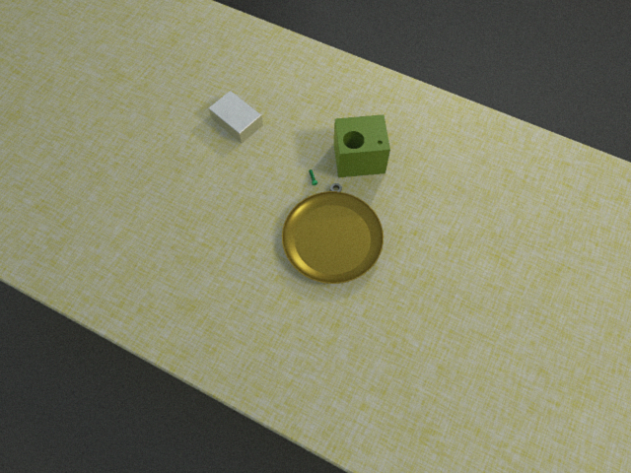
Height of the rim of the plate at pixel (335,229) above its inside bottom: 0.011 m
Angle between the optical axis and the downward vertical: 25 deg
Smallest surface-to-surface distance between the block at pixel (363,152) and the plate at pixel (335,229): 0.032 m
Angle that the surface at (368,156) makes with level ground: 88 deg
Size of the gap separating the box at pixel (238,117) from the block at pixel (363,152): 0.119 m
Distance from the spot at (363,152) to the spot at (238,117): 0.213 m
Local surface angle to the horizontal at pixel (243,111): 0 deg
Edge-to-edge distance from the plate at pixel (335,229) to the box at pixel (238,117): 0.147 m
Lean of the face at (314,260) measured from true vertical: 90 deg
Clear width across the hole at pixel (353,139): 0.031 m
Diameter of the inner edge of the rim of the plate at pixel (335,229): 0.144 m
